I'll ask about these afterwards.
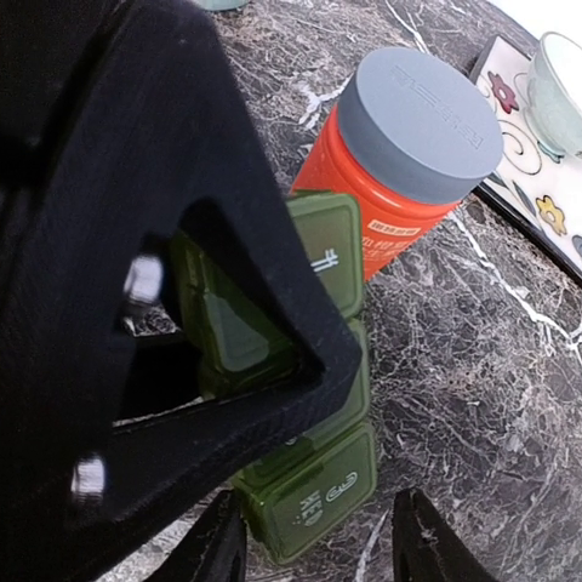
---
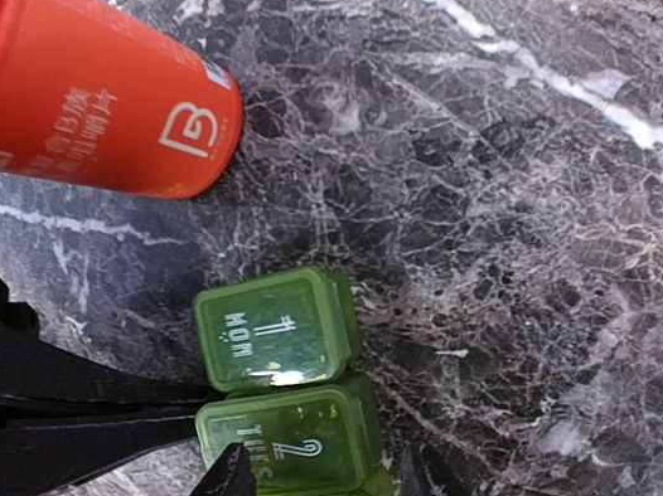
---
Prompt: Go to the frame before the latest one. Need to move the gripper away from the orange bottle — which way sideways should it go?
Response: left

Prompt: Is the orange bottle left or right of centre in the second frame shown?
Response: left

